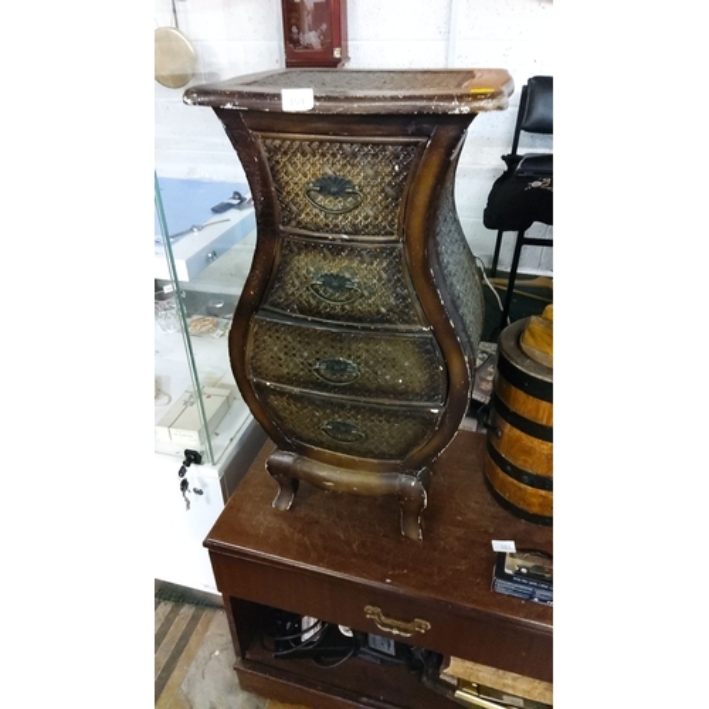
Straight-line distance, the metal drawer pull ring at (394,623) to the wooden barrel at (521,431)? [feet]
Answer: 1.2 ft
How big is the wooden barrel along its longest side? [feet]
Answer: 1.1 ft
Could you tell me how long the metal drawer pull ring at (394,623) is in the real world? [feet]
Answer: 0.4 ft
Estimate the actual length of the bombe chest of drawers. [feet]
Answer: 2.2 ft
Is the wooden barrel or the bombe chest of drawers the nearer one?
Answer: the bombe chest of drawers
